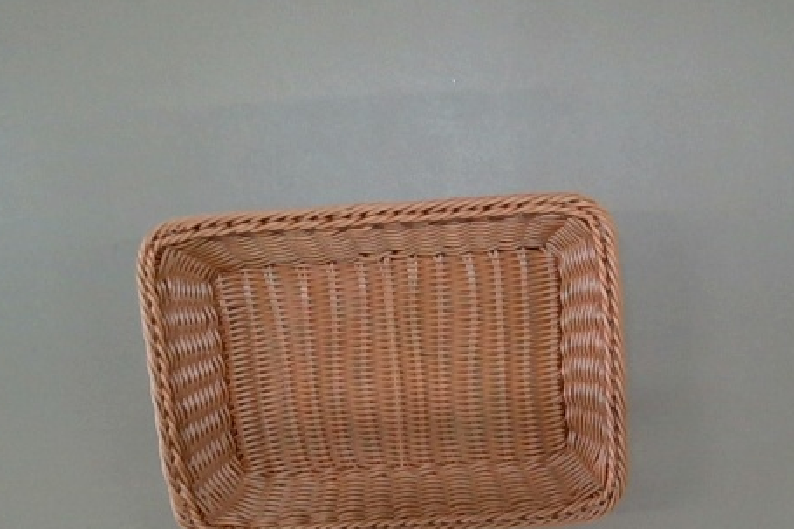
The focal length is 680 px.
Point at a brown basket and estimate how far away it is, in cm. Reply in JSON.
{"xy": [372, 369], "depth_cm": 54.7}
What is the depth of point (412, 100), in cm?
52.4
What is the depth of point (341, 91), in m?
0.523
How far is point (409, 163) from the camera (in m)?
0.531
